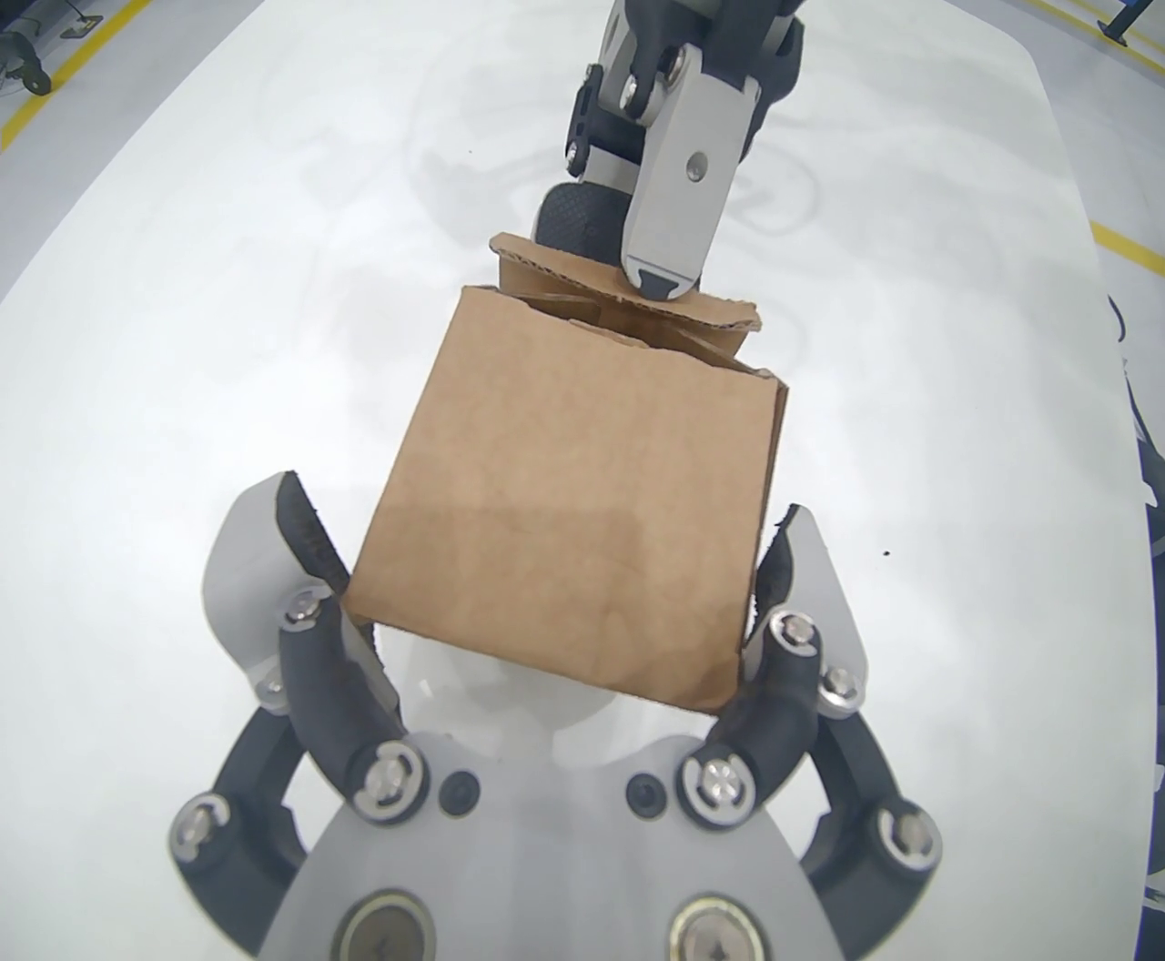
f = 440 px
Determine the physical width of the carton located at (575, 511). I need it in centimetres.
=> roughly 8.0 centimetres
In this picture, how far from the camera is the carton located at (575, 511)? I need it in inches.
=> roughly 3.5 inches
